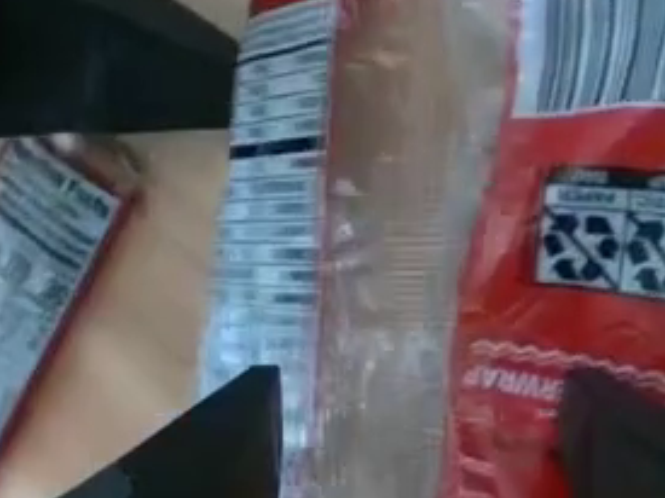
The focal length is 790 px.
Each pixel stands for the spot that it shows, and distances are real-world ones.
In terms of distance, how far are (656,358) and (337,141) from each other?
0.065m

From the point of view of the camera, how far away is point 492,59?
12.7 centimetres

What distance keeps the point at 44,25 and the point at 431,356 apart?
9.6cm

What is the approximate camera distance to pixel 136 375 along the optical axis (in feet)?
0.575

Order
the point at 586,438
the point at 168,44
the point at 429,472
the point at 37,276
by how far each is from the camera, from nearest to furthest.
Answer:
1. the point at 586,438
2. the point at 429,472
3. the point at 168,44
4. the point at 37,276

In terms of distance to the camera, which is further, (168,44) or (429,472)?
(168,44)

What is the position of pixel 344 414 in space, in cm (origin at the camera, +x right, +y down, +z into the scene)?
(0.2, 2.8, 13.0)

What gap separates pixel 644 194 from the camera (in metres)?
0.107

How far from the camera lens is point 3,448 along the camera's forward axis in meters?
0.199

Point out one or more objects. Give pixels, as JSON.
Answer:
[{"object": "barcode", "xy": [658, 18]}]

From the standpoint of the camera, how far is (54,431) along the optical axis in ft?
0.621

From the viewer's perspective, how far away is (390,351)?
5.03 inches

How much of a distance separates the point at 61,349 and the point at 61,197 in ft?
0.123

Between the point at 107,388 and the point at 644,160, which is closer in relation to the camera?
the point at 644,160

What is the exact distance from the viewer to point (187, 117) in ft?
0.543

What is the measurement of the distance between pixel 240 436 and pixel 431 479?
4.8cm

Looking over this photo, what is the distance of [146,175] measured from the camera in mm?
182

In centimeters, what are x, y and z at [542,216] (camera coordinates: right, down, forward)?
(3.1, -0.5, 11.4)
